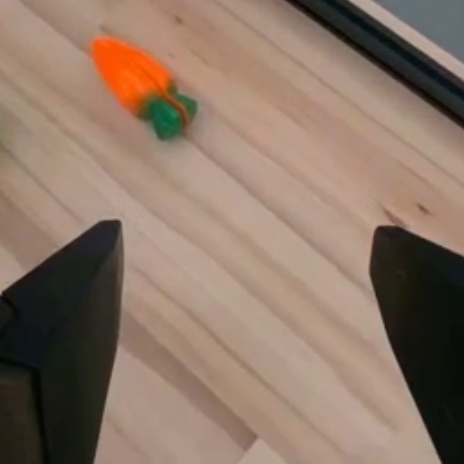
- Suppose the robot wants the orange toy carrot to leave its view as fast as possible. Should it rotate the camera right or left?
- right
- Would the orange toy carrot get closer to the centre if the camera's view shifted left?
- yes
